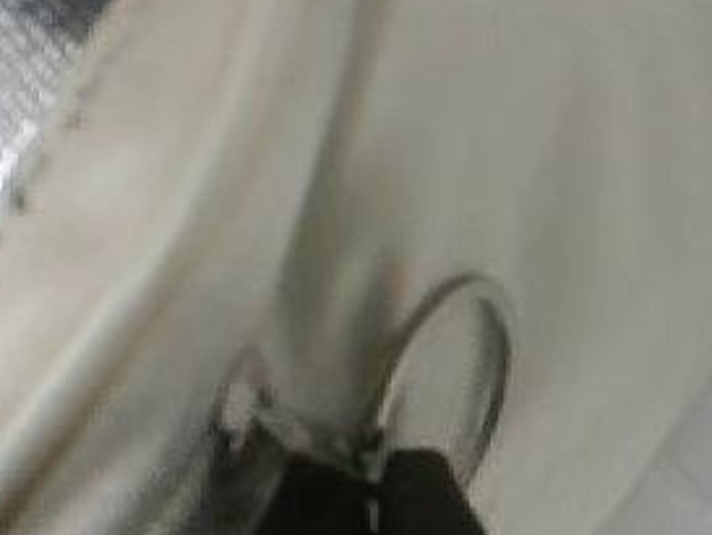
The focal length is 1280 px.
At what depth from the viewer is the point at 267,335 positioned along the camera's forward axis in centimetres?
9.7

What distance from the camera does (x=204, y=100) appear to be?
8.2cm

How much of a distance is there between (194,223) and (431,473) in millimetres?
39

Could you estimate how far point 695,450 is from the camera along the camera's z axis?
0.656ft

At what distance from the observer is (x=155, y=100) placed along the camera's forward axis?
0.084 meters

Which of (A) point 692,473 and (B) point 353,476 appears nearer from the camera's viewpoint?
(B) point 353,476

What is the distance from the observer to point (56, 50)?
0.299 feet

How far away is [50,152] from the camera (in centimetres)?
8.9

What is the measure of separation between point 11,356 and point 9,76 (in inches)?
0.81

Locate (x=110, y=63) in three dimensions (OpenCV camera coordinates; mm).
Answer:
(-17, -14, 87)

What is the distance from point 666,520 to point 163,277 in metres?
0.139

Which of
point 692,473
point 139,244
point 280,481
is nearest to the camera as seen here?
point 139,244

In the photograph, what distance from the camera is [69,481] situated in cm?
8.9

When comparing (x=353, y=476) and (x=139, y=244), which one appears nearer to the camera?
(x=139, y=244)

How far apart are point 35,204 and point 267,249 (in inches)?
0.66

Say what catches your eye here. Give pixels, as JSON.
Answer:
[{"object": "zipper", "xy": [444, 301]}, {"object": "round ring", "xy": [444, 371]}]

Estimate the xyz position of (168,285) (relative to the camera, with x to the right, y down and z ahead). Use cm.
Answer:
(-1.2, 0.1, 8.4)

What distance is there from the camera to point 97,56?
3.47 inches
